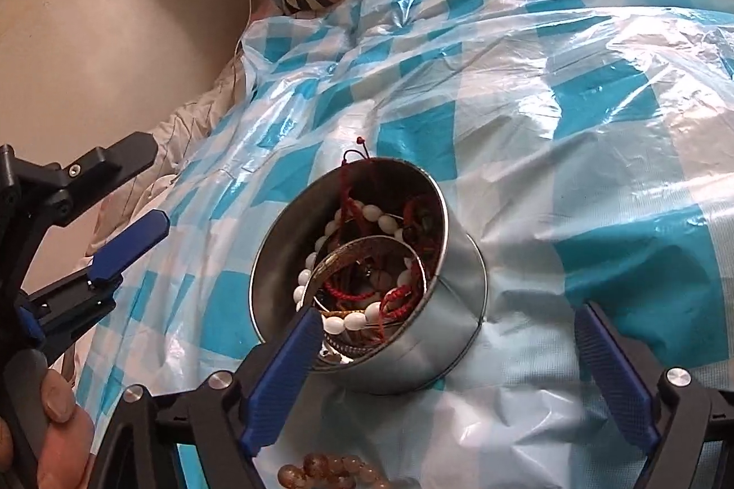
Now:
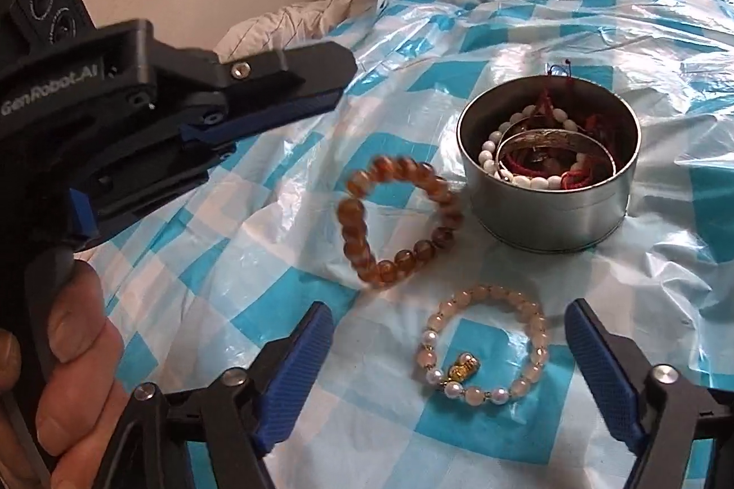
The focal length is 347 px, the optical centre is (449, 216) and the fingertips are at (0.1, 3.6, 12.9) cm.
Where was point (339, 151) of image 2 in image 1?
[201, 296]
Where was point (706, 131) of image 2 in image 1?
[581, 164]
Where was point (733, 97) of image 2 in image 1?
[623, 85]
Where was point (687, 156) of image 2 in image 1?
[553, 218]
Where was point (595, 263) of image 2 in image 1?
[437, 412]
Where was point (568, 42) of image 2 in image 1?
[406, 83]
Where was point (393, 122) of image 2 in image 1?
[237, 254]
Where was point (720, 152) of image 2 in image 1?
[605, 192]
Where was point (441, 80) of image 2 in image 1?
[276, 185]
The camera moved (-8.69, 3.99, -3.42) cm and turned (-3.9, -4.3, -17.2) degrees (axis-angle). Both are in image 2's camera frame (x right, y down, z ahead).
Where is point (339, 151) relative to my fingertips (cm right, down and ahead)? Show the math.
Same point in image 1: (201, 296)
Lens distortion: too large to triangulate
Depth by eye: about 25.0 cm
Right of the camera: about -8.3 cm
Down from the camera: about -4.9 cm
From the fingertips = (right, down, depth) - fingertips = (-8.3, -4.9, 25.0) - (0.1, 3.6, 12.9) = (-8.4, -8.5, 12.1) cm
Between the fingers? no
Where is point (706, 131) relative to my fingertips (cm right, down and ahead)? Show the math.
Same point in image 1: (581, 164)
Lens distortion: too large to triangulate
Depth by eye: about 16.6 cm
Right of the camera: about 15.9 cm
Down from the camera: about -5.2 cm
From the fingertips = (right, down, depth) - fingertips = (15.9, -5.2, 16.6) - (0.1, 3.6, 12.9) = (15.8, -8.8, 3.7) cm
Between the fingers? no
